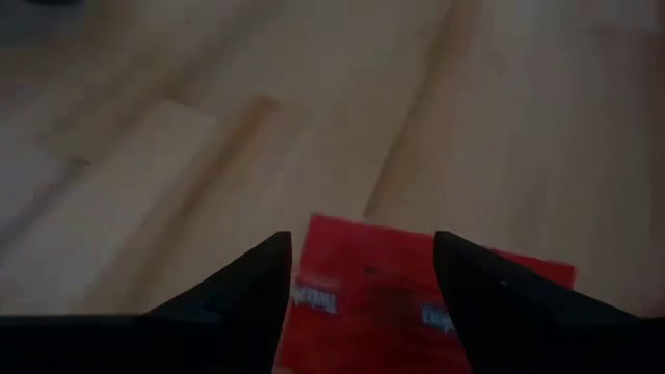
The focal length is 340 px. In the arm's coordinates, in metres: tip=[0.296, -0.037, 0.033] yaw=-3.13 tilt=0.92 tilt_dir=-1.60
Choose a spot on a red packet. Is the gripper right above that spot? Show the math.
Red packet: pixel (368, 325)
Where the gripper would land: (355, 284)
Error right in the image ≈ 0.005 m
Error up in the image ≈ -0.016 m
Image right, in the arm's axes = (cos(yaw), sin(yaw)) = (cos(-3.13), sin(-3.13)) = (-1.000, -0.012)
Image up, in the arm's axes = (-sin(yaw), cos(yaw)) = (0.012, -1.000)
Move = error right × image right + error up × image up = 0.005 × (-1.000, -0.012) + (-0.016) × (0.012, -1.000) = (-0.005, 0.016) m
Target = tip + move = (0.296, -0.037) + (-0.005, 0.016) = (0.291, -0.021) m
Length of the move = √((-0.005)² + 0.016²) = 0.017 m
Lined up (within 0.02 m)? 0.017 < 0.02, so yes
